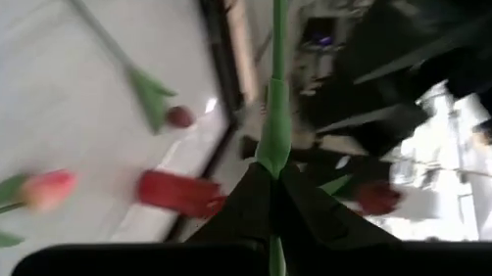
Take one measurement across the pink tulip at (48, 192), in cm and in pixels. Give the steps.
Physical size ~ 3.0 cm
Edge pixels: (45, 174), (52, 207)
Size in the image = sqrt((52 - 45)**2 + (207 - 174)**2) = 34 px
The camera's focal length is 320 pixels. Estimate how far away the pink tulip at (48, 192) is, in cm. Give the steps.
Distance from the camera = focal length * physical size / size in the image = 320 * 3.0 / 34 = 28.2 cm
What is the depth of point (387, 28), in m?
0.135
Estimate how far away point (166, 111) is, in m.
0.480
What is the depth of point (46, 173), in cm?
28.2
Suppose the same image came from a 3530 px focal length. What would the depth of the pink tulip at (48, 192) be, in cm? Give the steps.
Distance from the camera = focal length * physical size / size in the image = 3530 * 3.0 / 34 = 311.5 cm
